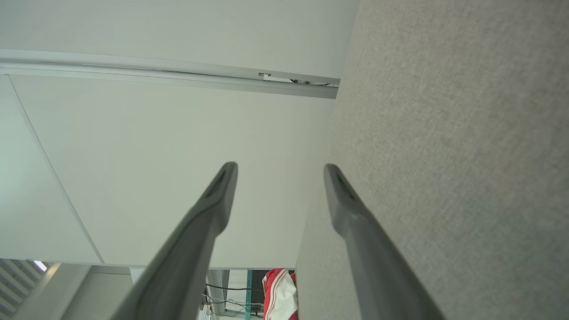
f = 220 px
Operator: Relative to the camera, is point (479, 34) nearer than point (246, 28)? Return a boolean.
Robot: true
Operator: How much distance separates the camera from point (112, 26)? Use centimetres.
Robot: 54.6 cm
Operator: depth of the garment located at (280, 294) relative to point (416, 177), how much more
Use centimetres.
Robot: 42.9 cm
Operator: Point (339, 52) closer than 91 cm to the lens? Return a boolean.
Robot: true
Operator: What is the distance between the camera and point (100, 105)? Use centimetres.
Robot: 66.6 cm
